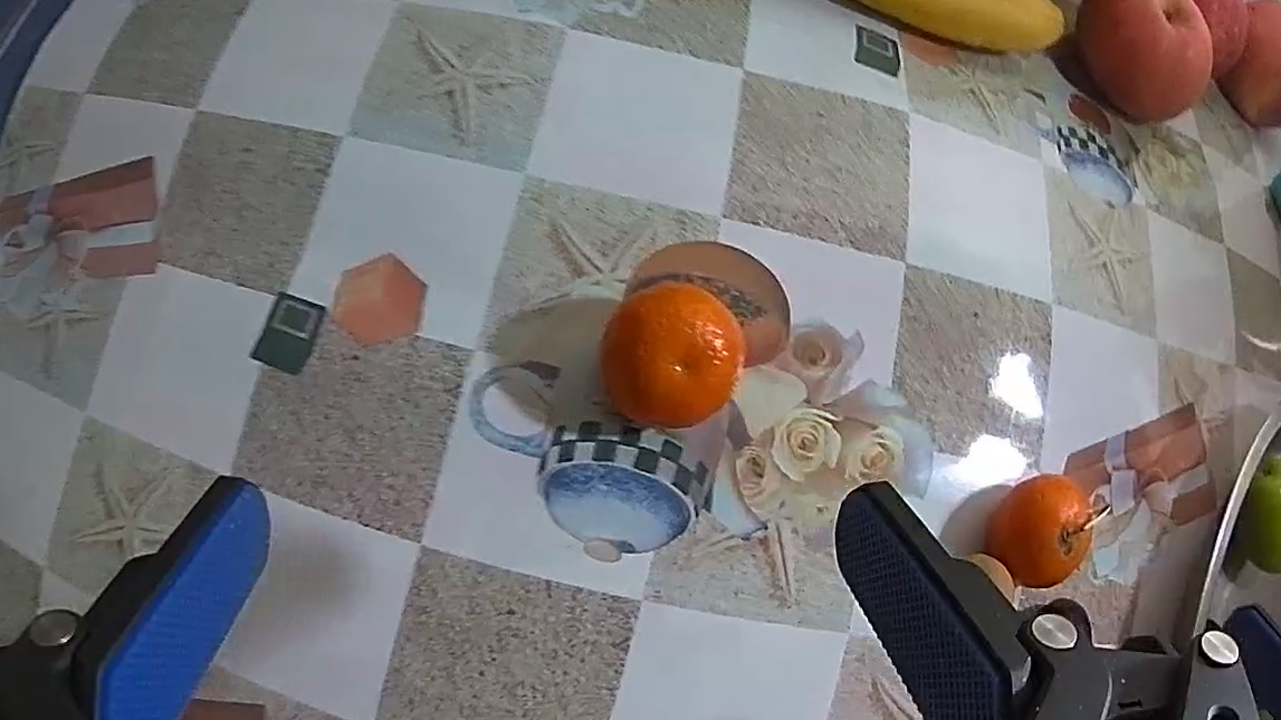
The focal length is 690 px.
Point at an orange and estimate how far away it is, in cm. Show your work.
Position in the image: (675, 349)
Edge pixels: (672, 282), (672, 428)
Size in the image = 428 - 282 = 146 px
Actual size ≈ 3.9 cm
Depth = focal length · actual size / size in the image = 690 · 3.9 / 146 = 18.4 cm
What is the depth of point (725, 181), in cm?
22.5
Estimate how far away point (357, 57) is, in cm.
24.3
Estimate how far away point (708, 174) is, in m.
0.23
